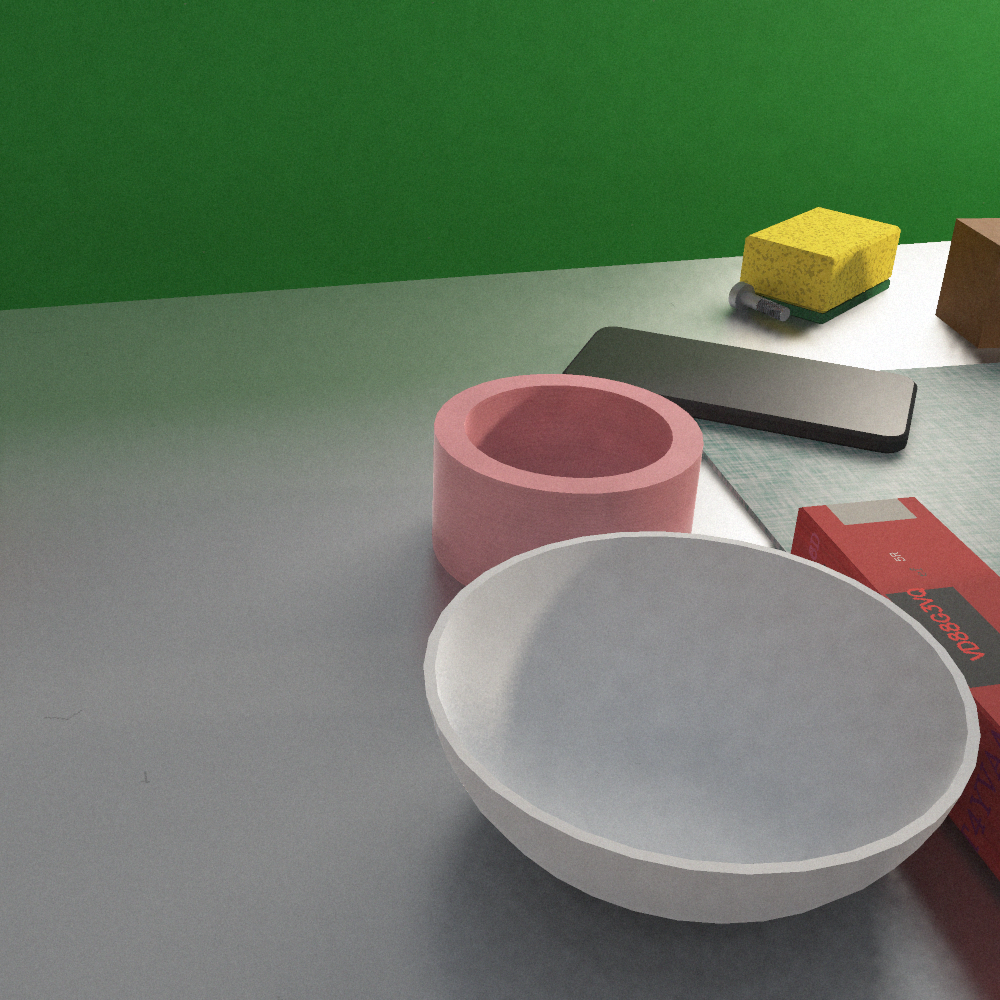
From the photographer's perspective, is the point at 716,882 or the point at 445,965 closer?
the point at 716,882

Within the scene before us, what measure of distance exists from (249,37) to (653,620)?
520 millimetres

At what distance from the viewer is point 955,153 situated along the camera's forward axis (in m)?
0.964

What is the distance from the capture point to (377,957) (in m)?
0.311

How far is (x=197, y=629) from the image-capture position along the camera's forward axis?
0.426 meters

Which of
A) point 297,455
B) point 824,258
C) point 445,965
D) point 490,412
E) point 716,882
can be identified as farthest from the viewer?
point 824,258

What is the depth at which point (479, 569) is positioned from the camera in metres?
0.447

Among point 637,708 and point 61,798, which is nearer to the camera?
point 61,798

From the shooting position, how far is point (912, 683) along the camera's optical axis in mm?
355

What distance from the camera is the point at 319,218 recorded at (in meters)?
0.830

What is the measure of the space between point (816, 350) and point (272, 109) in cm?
36.8

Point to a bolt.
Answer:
(750,299)

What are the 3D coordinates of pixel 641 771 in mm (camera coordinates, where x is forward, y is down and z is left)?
(368, 79, -41)

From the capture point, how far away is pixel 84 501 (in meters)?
0.497

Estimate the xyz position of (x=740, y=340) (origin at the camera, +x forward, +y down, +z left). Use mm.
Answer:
(673, -85, -127)

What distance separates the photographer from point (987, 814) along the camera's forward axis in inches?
13.35

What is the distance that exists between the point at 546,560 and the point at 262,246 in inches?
19.92
